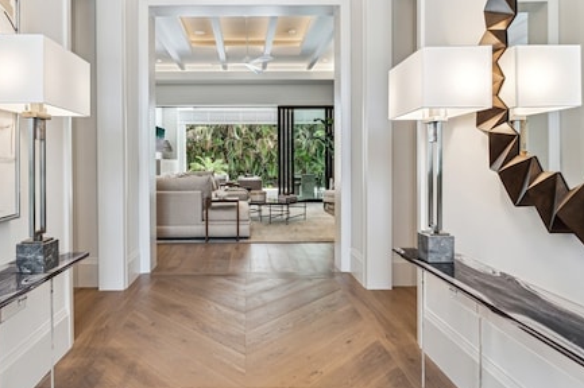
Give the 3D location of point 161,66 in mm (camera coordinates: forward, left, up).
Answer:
(9284, 2959, 2872)

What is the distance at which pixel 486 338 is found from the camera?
2.10 m

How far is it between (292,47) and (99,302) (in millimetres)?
6454

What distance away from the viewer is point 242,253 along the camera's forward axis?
520 centimetres

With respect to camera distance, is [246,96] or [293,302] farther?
[246,96]

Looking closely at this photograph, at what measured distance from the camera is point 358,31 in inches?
158

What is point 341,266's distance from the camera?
4443 millimetres

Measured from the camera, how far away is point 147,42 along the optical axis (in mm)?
4086

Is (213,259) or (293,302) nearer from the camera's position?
(293,302)

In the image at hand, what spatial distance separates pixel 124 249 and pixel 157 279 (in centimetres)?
51

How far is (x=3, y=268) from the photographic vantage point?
177 centimetres

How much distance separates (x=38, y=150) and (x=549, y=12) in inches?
81.8

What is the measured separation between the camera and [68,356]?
2458mm

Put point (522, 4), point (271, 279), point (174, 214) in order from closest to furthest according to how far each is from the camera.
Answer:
1. point (522, 4)
2. point (271, 279)
3. point (174, 214)

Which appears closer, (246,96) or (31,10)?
(31,10)

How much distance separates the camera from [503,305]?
1.51 meters

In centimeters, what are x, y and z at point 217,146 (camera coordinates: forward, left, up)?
(1200, 213, 137)

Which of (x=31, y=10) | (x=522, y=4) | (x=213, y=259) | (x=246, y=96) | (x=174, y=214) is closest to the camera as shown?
(x=522, y=4)

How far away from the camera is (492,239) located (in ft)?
6.72

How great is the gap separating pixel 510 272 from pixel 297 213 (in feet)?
24.2

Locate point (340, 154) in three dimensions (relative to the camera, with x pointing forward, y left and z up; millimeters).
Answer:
(4414, -472, 409)

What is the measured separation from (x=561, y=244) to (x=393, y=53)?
2.92 meters

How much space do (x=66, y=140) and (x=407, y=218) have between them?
3.11 metres
